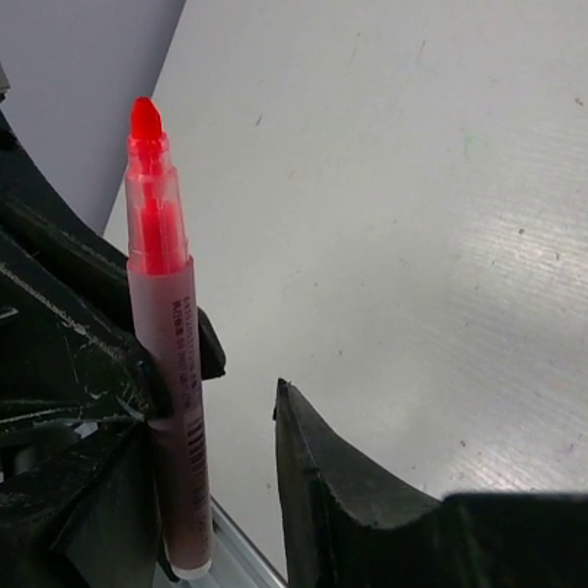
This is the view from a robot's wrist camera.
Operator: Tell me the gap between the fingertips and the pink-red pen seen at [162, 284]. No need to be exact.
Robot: 6 cm
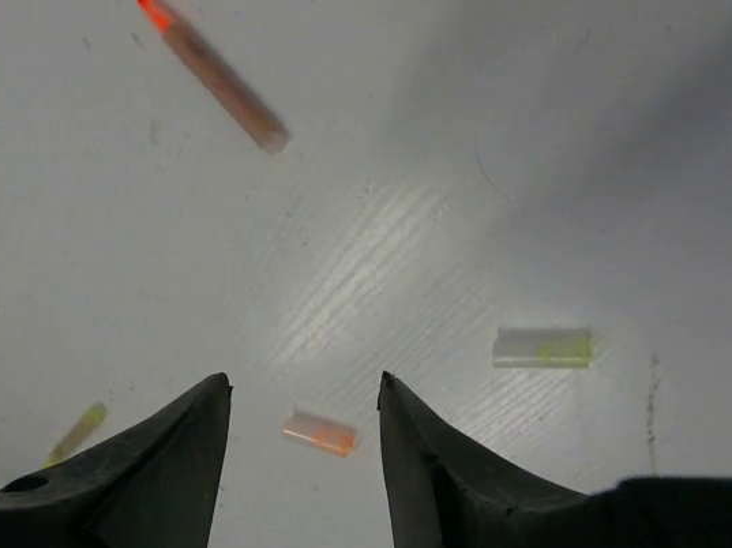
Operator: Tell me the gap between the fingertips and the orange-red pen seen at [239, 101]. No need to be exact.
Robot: 17 cm
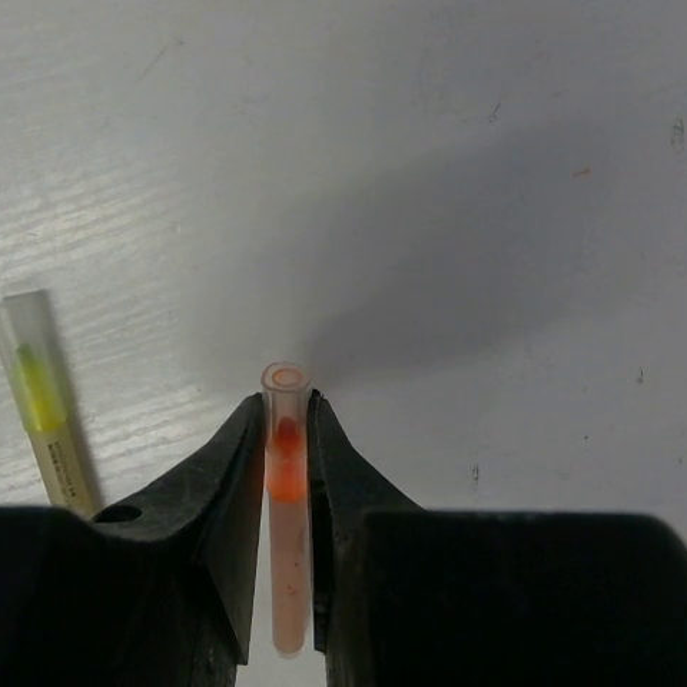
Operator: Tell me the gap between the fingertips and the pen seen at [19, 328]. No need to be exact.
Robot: 8 cm
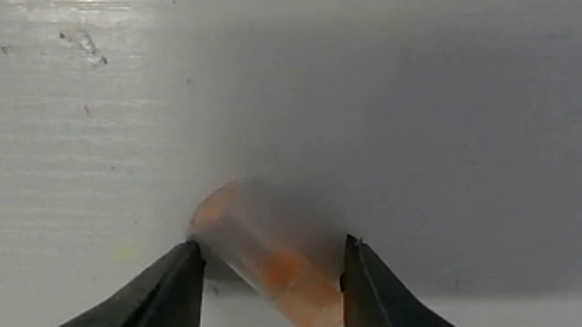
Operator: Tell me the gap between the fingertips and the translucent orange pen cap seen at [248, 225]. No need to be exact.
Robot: 1 cm
